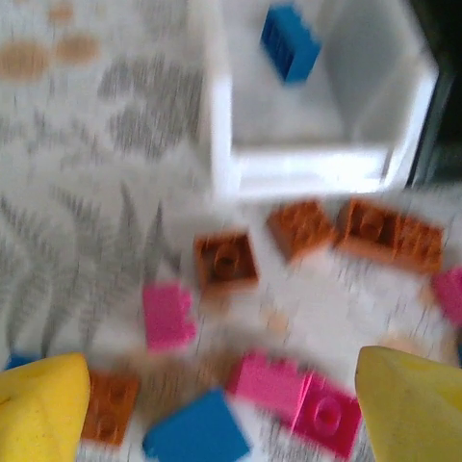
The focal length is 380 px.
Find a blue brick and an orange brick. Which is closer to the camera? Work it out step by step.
Blue brick: at (292, 48), depth ≈ 26.4 cm
Orange brick: at (300, 226), depth ≈ 22.1 cm
Compare the depths: 22.1 < 26.4
Closer: orange brick
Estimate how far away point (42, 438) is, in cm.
7.2
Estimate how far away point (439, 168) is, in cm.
22.9
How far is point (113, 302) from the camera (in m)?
0.21
